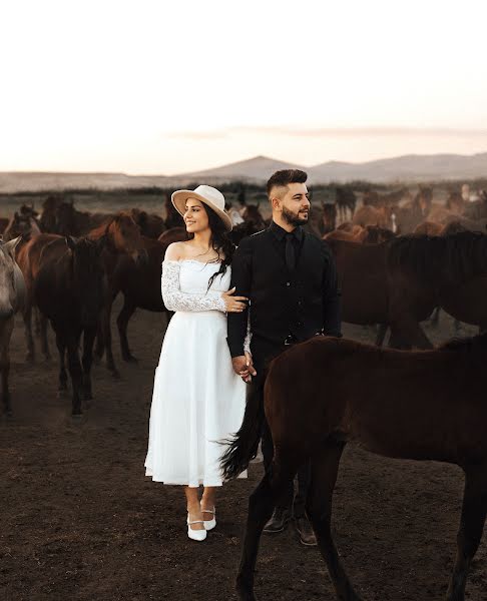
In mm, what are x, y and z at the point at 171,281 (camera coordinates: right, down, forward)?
(-427, -110, 4270)

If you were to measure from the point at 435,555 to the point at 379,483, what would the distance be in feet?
4.31

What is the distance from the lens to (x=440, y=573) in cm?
406

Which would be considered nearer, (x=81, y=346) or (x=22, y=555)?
(x=22, y=555)

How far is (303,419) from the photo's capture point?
3.51 meters

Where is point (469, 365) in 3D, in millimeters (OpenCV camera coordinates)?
(1100, 315, 3492)

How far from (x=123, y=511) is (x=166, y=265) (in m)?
1.87

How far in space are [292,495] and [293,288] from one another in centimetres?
151

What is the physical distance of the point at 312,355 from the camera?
3.54 metres

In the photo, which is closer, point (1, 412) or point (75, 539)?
point (75, 539)

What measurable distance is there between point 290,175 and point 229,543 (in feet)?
7.44

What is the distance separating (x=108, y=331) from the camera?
9250 millimetres

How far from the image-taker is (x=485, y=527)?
4746 millimetres

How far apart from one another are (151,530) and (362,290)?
507 centimetres

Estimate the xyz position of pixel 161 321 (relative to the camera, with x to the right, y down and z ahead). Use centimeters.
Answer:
(-157, 39, 1376)

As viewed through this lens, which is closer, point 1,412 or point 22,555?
point 22,555

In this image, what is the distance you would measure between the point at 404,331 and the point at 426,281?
0.63 m

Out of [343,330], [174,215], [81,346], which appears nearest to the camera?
[81,346]

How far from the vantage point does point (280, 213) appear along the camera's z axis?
3.96 m

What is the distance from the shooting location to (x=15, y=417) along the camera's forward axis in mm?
7449

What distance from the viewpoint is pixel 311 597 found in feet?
12.4

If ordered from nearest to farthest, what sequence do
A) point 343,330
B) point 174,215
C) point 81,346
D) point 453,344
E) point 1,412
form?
point 453,344, point 1,412, point 81,346, point 343,330, point 174,215

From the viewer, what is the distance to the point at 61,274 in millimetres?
8047
